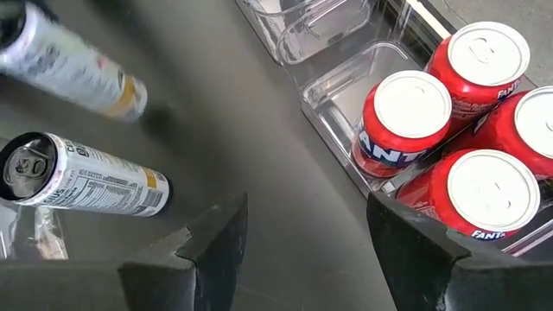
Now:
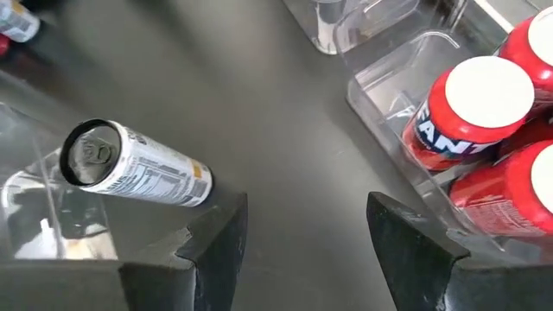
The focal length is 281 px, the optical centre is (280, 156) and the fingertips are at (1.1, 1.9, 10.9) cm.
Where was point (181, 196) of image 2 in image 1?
[133, 206]
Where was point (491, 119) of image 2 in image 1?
[416, 130]
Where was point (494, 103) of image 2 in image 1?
[418, 115]
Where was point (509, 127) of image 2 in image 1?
[430, 137]
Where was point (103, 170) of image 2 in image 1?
[39, 184]
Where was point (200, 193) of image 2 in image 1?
[155, 202]
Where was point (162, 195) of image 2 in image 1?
[109, 206]
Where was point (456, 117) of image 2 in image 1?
[385, 129]
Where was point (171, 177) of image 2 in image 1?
[119, 188]
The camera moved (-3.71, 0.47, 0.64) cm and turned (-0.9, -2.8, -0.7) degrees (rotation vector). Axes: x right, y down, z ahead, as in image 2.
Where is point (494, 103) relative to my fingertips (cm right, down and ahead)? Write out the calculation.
In image 1: (418, 115)
Lens distortion: small
Without the rotation = (418, 115) rotated by (0.9, 2.8, 0.7) degrees = (436, 111)
Shift in x = 436 - 494 = -58 px
Pixels from centre = 436 - 280 = 156 px
Depth = (focal length * move right - pixels from centre * move ahead) / shift = (281 * (-3.71) - 156 * 0.64) / (-58) = (-1042.51 - 99.84) / (-58) = -1142.35 / (-58) = 19.7 cm
Right of the camera ≈ 15.2 cm
Down from the camera ≈ -3.8 cm
Offset = (right, down, depth) - fingertips = (15.2, -3.8, 19.7) - (1.1, 1.9, 10.9) = (14.1, -5.7, 8.8) cm
If I closed now, would that point be between the fingertips? no
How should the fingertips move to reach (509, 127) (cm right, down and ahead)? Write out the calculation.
In image 1: (430, 137)
Lens distortion: small
Without the rotation = (430, 137) rotated by (0.9, 2.8, 0.7) degrees = (449, 134)
Shift in x = 449 - 509 = -60 px
Pixels from centre = 449 - 280 = 169 px
Depth = (focal length * move right - pixels from centre * move ahead) / shift = (281 * (-3.71) - 169 * 0.64) / (-60) = (-1042.51 - 108.16) / (-60) = -1150.67 / (-60) = 19.2 cm
Right of the camera ≈ 15.9 cm
Down from the camera ≈ -2.0 cm
Offset = (right, down, depth) - fingertips = (15.9, -2.0, 19.2) - (1.1, 1.9, 10.9) = (14.8, -3.9, 8.3) cm
If I closed now, would that point be between the fingertips? no
